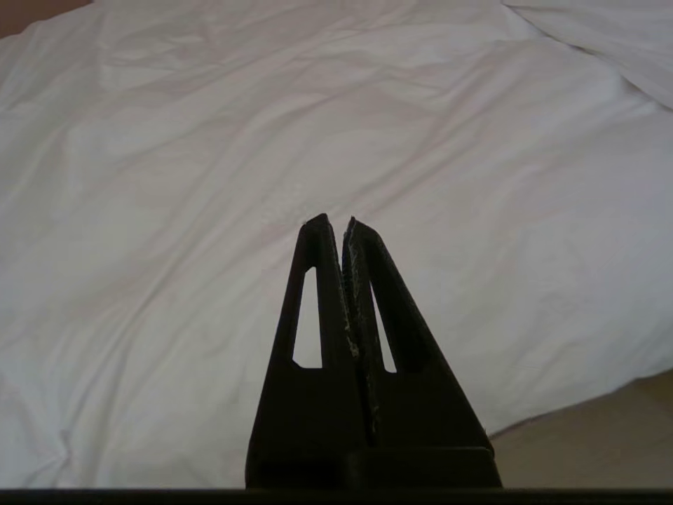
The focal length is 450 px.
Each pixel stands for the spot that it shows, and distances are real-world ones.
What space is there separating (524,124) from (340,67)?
26.7cm

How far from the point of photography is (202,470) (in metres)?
0.405

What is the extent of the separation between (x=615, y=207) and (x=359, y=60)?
39.3 centimetres

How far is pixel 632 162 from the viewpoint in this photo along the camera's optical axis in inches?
21.40

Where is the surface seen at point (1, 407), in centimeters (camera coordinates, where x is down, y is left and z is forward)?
(15.5, 33.4, 42.5)

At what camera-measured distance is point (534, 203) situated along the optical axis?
1.715 ft

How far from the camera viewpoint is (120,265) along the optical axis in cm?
49.2

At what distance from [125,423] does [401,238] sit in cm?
33.2

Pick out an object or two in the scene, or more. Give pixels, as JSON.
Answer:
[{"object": "duvet", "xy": [138, 245]}]

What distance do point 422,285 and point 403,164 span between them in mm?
164

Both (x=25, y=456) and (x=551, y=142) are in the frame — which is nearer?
(x=25, y=456)

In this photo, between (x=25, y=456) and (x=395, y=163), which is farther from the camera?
(x=395, y=163)

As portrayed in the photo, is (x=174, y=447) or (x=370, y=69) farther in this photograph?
(x=370, y=69)

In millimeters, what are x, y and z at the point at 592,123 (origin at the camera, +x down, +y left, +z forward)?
(-160, -317, 579)

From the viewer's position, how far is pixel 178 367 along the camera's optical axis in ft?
1.389

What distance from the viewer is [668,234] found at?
50.1 cm

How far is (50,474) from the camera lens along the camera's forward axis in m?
0.385

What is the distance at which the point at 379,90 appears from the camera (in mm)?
637
